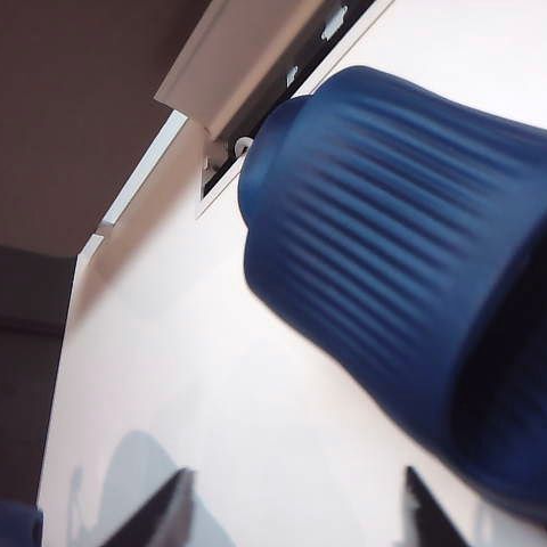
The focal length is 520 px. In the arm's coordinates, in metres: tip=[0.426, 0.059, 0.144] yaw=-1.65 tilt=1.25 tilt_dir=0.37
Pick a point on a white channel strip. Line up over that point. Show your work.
White channel strip: pixel (262, 68)
Going straight down, the gripper lands at: (539, 497)
Offset right in the image ≈ -0.217 m
Offset up in the image ≈ 0.350 m
Image right, in the arm's axes = (cos(yaw), sin(yaw)) = (cos(-1.65), sin(-1.65)) = (-0.079, -0.997)
Image up, in the arm's axes = (-sin(yaw), cos(yaw)) = (0.997, -0.079)
Move = offset right × image right + offset up × image up = -0.217 × (-0.079, -0.997) + 0.350 × (0.997, -0.079) = (0.366, 0.189) m
Goal = tip + move = (0.426, 0.059) + (0.366, 0.189) = (0.792, 0.248) m
Distance to move = √(0.366² + 0.189²) = 0.412 m
Lined up before moving (within 0.02 m)? 0.412 ≥ 0.02, so no
